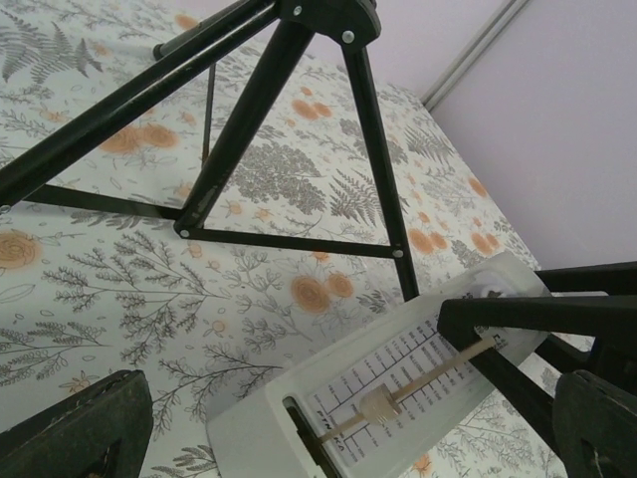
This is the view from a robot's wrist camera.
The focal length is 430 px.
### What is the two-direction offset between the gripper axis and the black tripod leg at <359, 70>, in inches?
0.1 inches right, then 2.2 inches up

